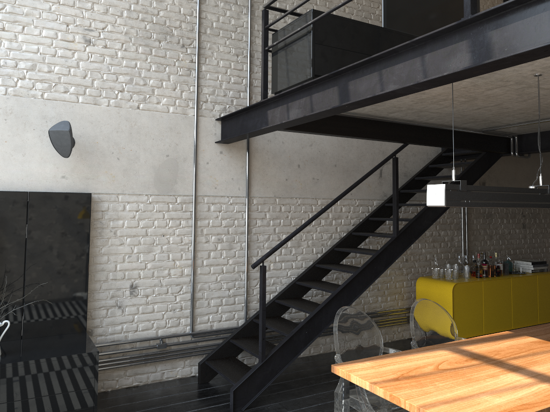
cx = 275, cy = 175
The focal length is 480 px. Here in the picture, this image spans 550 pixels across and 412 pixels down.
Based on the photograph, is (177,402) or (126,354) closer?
(177,402)

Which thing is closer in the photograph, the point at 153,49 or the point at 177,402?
the point at 177,402

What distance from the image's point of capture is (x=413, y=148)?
6148 millimetres

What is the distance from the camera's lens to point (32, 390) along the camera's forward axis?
10.7 ft

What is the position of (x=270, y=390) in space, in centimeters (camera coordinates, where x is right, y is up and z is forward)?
(-4, -190, 419)

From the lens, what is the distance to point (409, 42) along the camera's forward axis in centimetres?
250

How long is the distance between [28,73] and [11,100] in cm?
27

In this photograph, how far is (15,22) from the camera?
395 centimetres

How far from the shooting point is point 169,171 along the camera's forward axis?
4524mm

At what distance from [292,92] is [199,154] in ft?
4.80

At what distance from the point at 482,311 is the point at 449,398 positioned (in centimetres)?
388

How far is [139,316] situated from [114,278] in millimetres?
430

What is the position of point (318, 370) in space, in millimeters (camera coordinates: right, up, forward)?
(436, -1946, 4730)

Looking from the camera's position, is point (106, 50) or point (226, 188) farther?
point (226, 188)

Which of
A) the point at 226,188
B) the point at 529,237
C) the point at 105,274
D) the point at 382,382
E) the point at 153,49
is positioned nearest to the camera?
the point at 382,382

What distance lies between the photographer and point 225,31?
4910 millimetres

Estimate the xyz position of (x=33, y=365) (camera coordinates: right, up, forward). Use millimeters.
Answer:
(-1655, -1304, 3259)

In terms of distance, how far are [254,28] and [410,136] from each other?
6.56ft

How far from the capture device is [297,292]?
193 inches

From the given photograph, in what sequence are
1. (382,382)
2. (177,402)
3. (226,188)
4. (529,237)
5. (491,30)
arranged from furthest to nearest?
(529,237) > (226,188) > (177,402) > (382,382) > (491,30)

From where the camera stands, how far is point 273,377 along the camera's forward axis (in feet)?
12.9

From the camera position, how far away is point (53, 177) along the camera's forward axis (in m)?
4.02

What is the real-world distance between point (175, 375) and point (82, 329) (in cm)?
101
